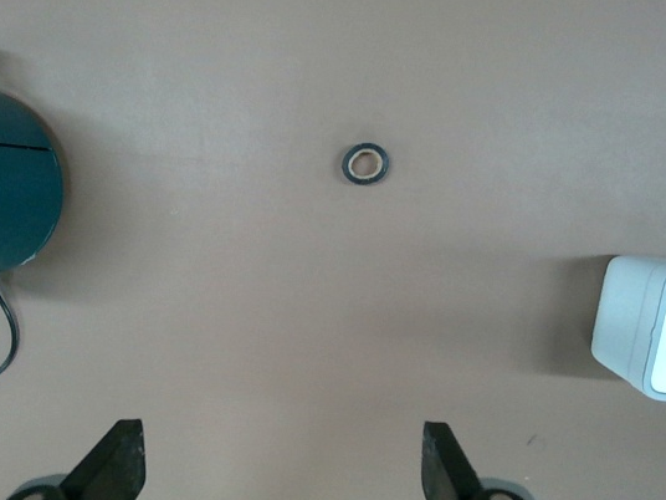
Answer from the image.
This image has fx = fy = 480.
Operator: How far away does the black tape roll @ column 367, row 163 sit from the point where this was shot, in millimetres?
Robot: 602 millimetres.
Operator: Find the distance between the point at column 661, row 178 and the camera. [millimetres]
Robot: The depth is 612 millimetres.
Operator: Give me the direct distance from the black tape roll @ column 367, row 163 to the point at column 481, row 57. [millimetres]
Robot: I get 182 millimetres.
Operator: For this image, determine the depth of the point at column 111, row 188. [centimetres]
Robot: Close to 60.1 centimetres.
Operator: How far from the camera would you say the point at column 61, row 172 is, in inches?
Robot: Maybe 23.3 inches.
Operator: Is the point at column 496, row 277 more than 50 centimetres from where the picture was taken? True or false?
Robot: True.
